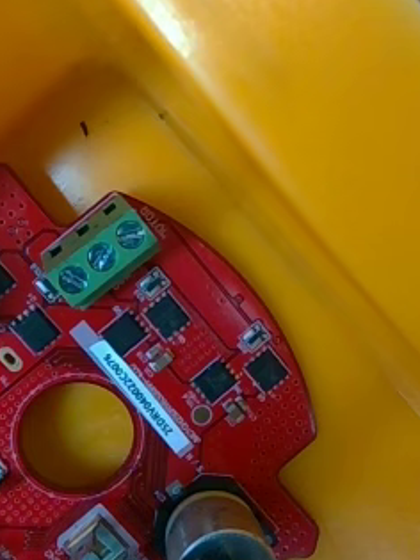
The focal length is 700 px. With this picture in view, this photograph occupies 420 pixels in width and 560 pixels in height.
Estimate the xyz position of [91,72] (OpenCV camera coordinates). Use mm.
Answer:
(-19, -34, 114)

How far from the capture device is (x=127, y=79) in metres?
0.114

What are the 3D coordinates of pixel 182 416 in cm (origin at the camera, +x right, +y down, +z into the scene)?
(-0.5, 2.3, 11.8)

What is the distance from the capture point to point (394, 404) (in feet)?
0.403

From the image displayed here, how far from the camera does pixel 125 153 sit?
117mm

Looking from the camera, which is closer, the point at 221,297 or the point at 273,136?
the point at 273,136

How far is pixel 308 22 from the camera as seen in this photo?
0.167 ft

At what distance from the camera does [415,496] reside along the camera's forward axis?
4.92 inches

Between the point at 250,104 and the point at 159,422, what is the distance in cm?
7.6

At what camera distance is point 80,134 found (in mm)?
117

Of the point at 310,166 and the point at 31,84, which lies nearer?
the point at 310,166

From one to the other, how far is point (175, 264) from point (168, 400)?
0.023 metres

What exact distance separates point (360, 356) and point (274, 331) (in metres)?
0.016

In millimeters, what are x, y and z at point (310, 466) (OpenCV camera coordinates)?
(18, 33, 124)

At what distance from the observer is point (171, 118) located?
0.374 feet

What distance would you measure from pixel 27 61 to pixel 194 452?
0.222 feet

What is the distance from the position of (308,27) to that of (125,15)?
0.014m

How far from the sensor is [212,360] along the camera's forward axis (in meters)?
0.118

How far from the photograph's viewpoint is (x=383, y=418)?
0.404ft

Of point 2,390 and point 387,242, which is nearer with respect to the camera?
point 387,242

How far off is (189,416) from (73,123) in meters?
0.053
